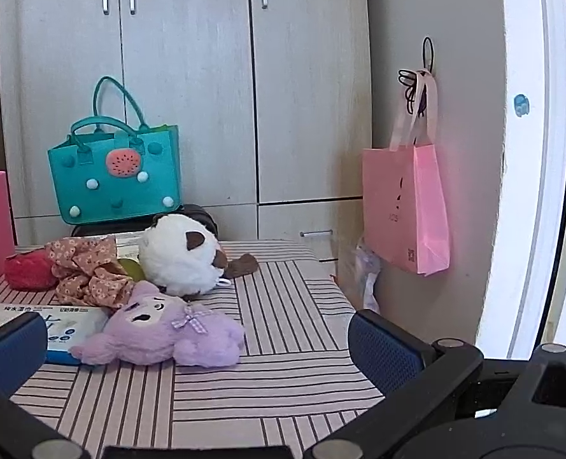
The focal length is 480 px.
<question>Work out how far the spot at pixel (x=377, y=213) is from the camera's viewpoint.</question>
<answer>110.0 centimeters</answer>
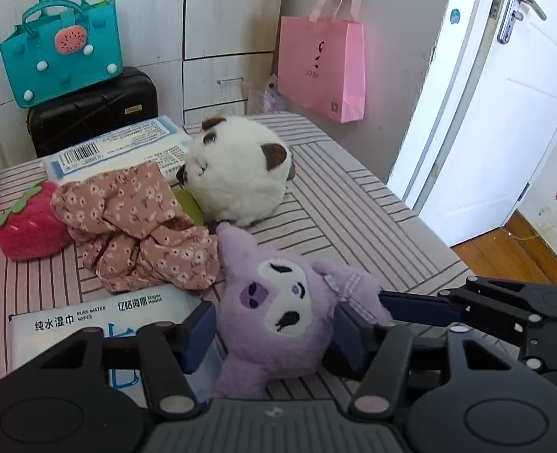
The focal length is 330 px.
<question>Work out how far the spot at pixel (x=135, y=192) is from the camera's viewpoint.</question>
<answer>17.2 centimeters</answer>
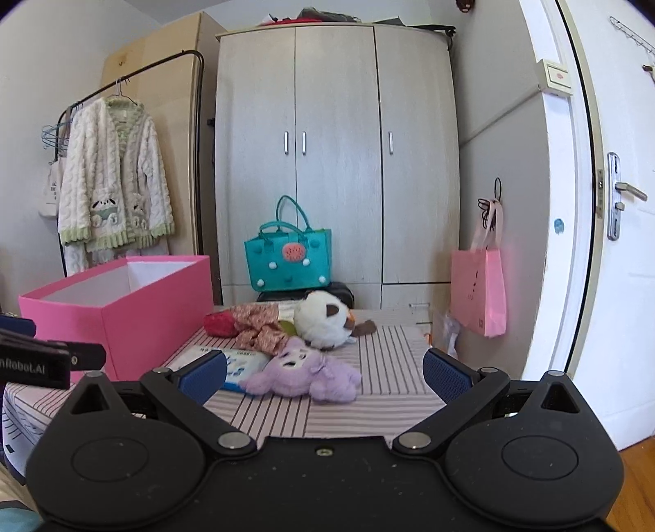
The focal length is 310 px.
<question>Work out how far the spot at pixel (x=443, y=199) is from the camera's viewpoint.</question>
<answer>115.3 centimeters</answer>
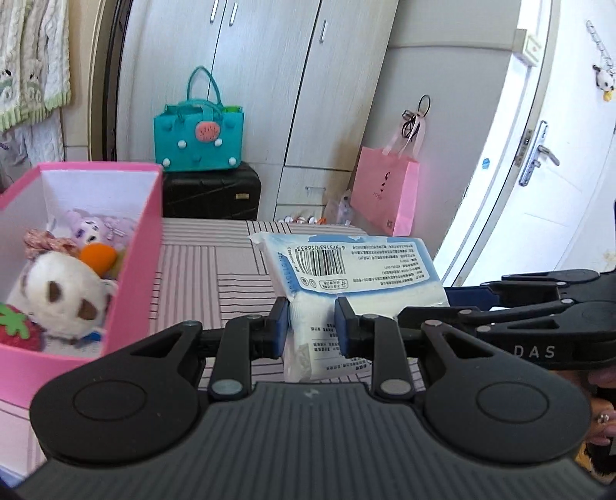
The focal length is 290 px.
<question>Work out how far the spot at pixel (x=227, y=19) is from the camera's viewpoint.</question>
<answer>74.5 centimeters</answer>
